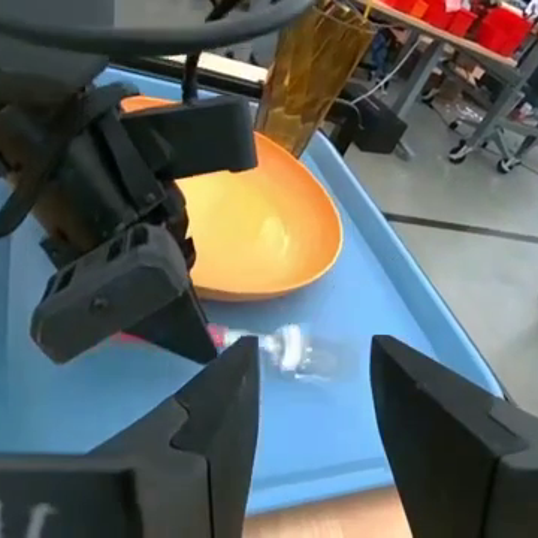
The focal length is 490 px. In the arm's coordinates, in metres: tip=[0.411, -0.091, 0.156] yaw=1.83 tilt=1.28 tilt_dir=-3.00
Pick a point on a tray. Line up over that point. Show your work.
Tray: pixel (30, 405)
Where the gripper would land: below the picture
Error right in the picture ≈ -0.078 m
Error up in the picture ≈ 0.073 m
Picture right, in the arm's axes = (cos(yaw), sin(yaw)) = (cos(1.83), sin(1.83)) = (-0.256, 0.967)
Picture up, in the arm's axes = (-sin(yaw), cos(yaw)) = (-0.967, -0.256)
Move = error right * picture right + error up * picture up = -0.078 * (-0.256, 0.967) + 0.073 * (-0.967, -0.256) = (-0.051, -0.094) m
Target = tip + move = (0.411, -0.091) + (-0.051, -0.094) = (0.360, -0.185) m
Length of the move = sqrt((-0.051)^2 + (-0.094)^2) = 0.107 m
Lined up before moving (within 0.02 m)? 0.107 >= 0.02, so no
